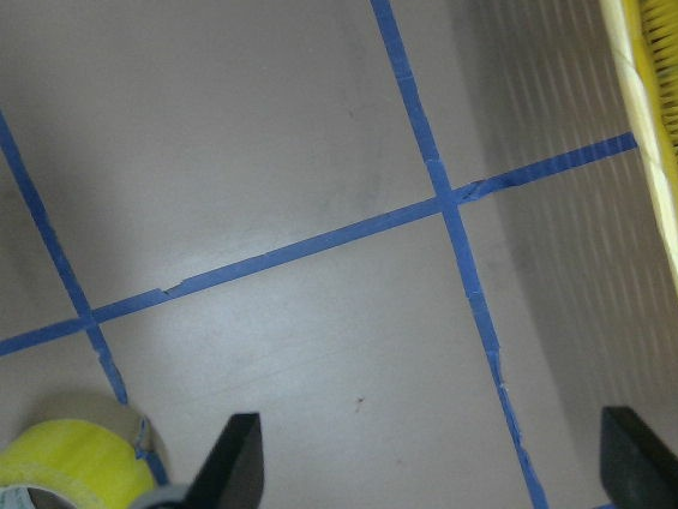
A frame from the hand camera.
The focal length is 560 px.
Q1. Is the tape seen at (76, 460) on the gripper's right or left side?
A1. left

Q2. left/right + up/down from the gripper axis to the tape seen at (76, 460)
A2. left 20.6 cm; down 10.8 cm

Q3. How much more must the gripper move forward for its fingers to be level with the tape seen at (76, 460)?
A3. 17.1 cm

